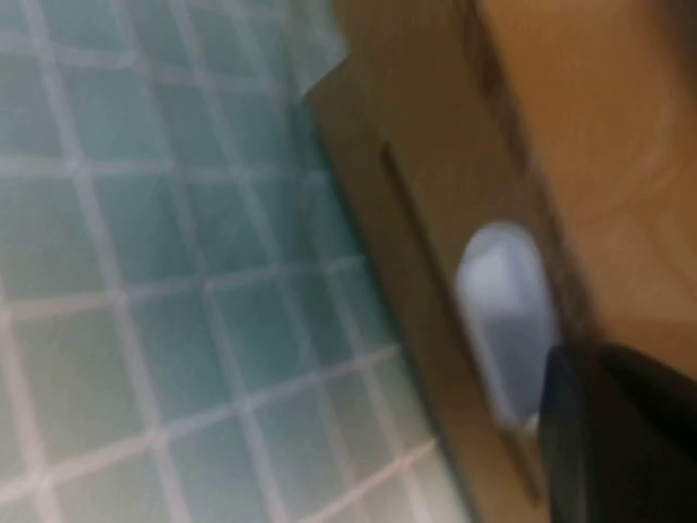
Give me the range from the camera to the spot at (111, 26). Give it in millimeters. Tell me briefly.
About 302 mm from the camera.
What is the Euclidean distance between the spot at (261, 140) and the spot at (317, 170)? Give it in millimeters. Tell me briefly.
40 mm
Give me the range from the camera to the spot at (197, 244). Give it in millimeters. Tell me briefly.
Somewhere near 284 mm.
Calculate the distance from the spot at (197, 244) to the spot at (263, 231). Give it in millimeters. Tell me briefly.
Close to 44 mm.
